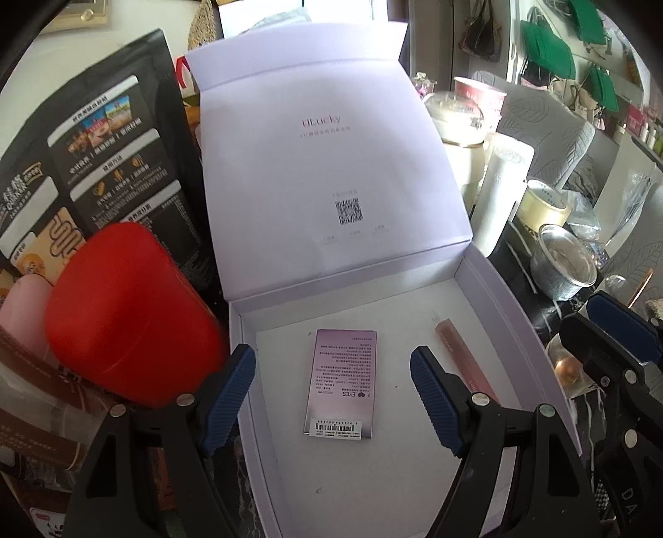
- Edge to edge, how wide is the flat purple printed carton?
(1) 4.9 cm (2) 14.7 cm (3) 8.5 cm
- (1) 4.9 cm
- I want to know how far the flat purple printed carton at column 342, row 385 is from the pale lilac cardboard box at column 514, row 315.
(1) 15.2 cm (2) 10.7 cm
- (1) 15.2 cm
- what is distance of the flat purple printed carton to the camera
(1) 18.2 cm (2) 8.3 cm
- (1) 18.2 cm
